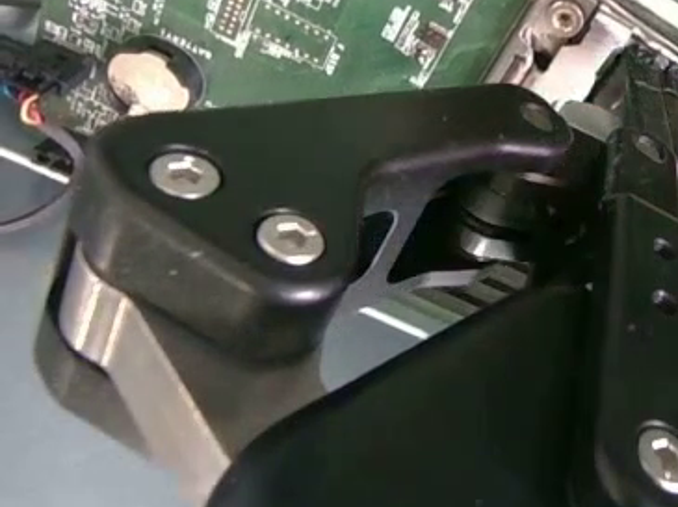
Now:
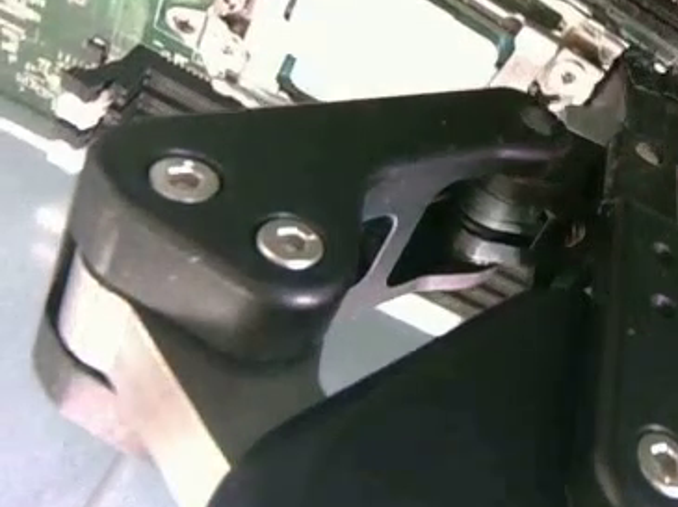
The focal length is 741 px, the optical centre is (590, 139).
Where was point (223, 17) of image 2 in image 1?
hidden
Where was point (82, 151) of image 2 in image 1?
hidden
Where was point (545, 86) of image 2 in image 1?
out of view
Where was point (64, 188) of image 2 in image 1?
hidden
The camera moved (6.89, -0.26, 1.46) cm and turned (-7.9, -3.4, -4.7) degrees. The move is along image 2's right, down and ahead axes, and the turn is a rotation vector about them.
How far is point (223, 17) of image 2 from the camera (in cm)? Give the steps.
Same point in image 1: hidden, so can't triangulate
Estimated depth ≈ 17.0 cm
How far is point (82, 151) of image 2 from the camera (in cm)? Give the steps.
Same point in image 1: hidden, so can't triangulate
Estimated depth ≈ 19.2 cm
